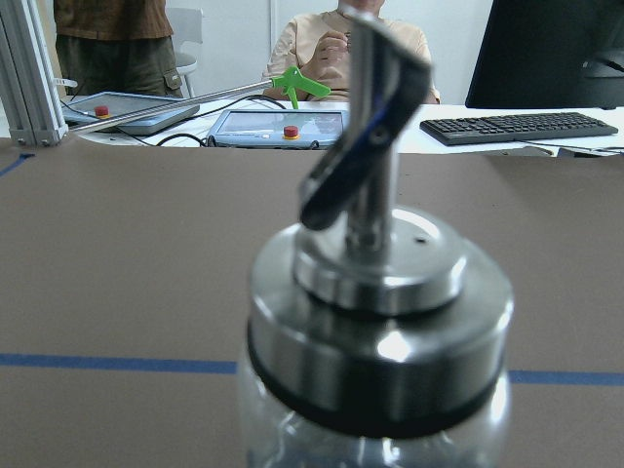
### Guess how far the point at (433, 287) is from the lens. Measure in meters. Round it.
About 0.15 metres from the camera.

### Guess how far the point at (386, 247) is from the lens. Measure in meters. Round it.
About 0.15 metres from the camera.

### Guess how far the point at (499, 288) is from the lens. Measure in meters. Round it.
About 0.18 metres from the camera.

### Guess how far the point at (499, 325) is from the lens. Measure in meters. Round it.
About 0.16 metres from the camera.

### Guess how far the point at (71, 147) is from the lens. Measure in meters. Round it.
About 0.61 metres from the camera.

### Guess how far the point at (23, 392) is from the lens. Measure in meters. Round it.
About 0.26 metres from the camera.

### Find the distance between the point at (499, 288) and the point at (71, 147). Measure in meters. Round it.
Somewhere around 0.60 metres.

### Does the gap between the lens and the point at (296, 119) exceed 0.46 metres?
yes

